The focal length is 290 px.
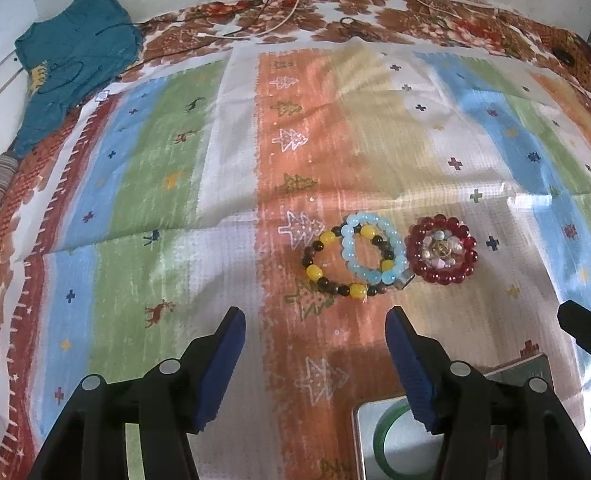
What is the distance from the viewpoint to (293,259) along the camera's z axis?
0.826 ft

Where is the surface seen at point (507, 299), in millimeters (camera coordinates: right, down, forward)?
(195, 55, 208)

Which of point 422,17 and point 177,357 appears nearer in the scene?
point 177,357

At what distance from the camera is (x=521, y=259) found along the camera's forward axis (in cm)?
22.2

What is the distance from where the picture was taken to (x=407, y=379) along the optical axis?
84 millimetres

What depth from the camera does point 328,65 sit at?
416mm

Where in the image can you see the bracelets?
[354, 257]

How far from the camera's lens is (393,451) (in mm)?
158

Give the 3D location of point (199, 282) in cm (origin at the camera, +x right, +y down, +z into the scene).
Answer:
(-8.6, 3.7, 24.4)

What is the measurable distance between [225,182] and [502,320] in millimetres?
312

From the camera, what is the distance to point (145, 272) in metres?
0.249

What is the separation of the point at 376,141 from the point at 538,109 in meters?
0.399

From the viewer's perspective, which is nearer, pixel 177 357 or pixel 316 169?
pixel 177 357

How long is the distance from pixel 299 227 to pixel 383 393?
0.534 ft

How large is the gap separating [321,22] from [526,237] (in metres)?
0.621

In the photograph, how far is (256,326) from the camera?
22.0 cm

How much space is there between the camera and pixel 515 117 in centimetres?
33.8

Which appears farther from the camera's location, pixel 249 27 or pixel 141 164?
pixel 249 27
